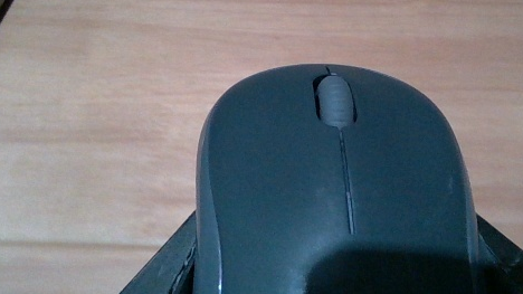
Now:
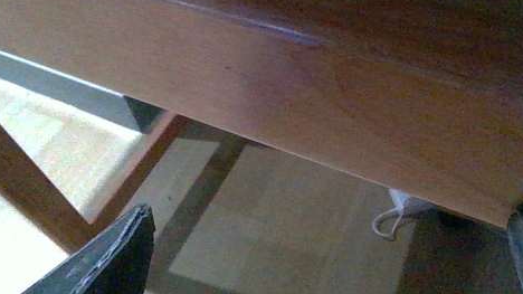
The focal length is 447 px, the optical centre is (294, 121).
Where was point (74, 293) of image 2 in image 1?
on the gripper
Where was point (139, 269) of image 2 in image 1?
on the gripper
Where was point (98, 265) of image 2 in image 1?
on the gripper
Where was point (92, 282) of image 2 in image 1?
on the gripper
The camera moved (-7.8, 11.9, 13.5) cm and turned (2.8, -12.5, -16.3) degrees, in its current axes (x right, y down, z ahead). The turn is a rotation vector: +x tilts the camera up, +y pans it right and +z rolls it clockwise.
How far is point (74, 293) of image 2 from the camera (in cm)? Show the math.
Match in image 1: it moves with the camera, so can't triangulate
Depth by eye ≈ 7.1 cm
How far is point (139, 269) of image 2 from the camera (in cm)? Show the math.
Match in image 1: it moves with the camera, so can't triangulate
Depth by eye ≈ 9.1 cm
